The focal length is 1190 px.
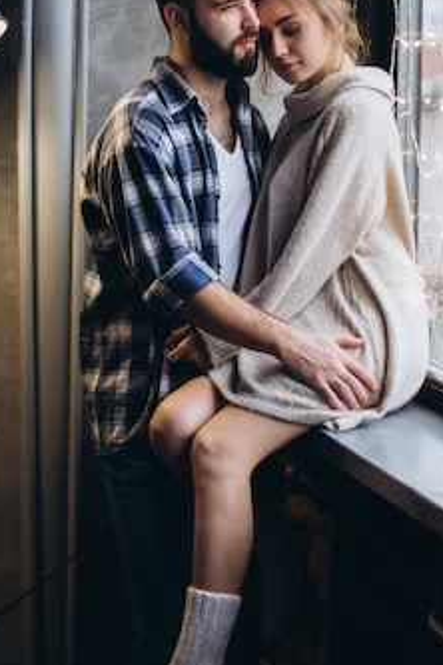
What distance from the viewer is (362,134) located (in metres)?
2.27

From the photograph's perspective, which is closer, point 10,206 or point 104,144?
point 104,144

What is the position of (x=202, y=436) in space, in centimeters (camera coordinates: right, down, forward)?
(-4, 20, 226)

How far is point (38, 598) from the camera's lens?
123 inches

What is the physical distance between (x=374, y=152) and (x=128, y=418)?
29.5 inches

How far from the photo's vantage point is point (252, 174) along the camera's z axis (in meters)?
2.61

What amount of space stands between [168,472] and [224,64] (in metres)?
0.85

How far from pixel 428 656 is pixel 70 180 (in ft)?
4.66

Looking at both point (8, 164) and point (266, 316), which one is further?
point (8, 164)

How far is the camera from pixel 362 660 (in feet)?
8.94

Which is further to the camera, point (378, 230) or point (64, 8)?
point (64, 8)

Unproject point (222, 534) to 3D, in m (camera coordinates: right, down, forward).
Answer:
(0.00, 0.38, 2.24)

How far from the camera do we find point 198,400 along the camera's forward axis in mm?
2345

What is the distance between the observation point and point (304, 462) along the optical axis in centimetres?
285

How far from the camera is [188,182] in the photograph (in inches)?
97.1

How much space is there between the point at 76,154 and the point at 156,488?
92 cm

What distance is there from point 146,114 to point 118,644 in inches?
59.6

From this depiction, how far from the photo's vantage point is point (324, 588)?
2.81 meters

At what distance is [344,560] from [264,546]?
0.20 m

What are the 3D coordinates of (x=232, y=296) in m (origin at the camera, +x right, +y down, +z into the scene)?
(0.02, -0.07, 2.29)

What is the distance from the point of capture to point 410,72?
272cm
